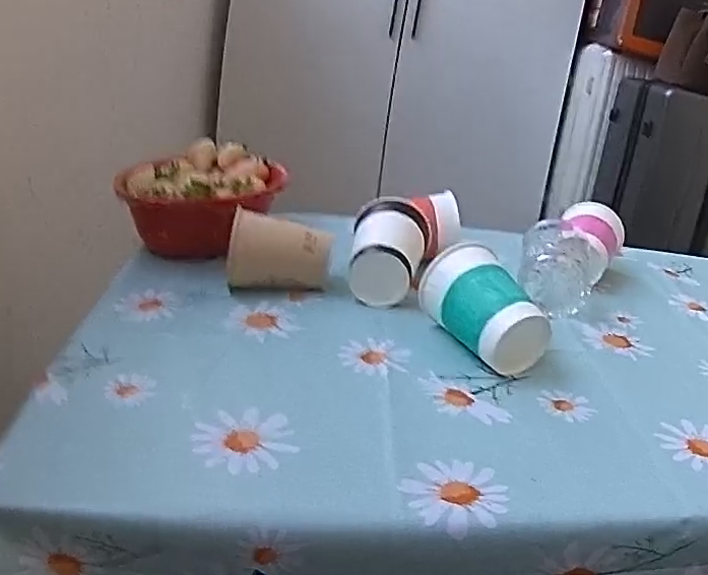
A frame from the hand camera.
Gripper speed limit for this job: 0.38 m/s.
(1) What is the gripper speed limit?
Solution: The gripper speed limit is 0.38 m/s.
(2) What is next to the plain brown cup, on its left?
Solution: The red bowl is next to it on the left.
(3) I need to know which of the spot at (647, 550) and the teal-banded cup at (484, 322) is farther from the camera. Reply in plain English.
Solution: I think the teal-banded cup at (484, 322).
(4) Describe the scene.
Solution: A table with a light blue, daisy-patterned cloth holds several tipped-over cups and a red container filled with pale, rounded items. Behind it stand a pale cabinet with dark handles and what look like suitcases.
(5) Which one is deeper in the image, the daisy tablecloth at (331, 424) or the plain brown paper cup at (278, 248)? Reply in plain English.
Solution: It would be the plain brown paper cup.
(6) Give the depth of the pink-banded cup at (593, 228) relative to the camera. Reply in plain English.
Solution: Approximately 62.8 cm.
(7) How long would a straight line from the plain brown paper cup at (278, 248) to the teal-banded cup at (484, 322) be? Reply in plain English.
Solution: Around 19.5 cm.
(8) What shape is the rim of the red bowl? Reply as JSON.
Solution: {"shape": "round"}
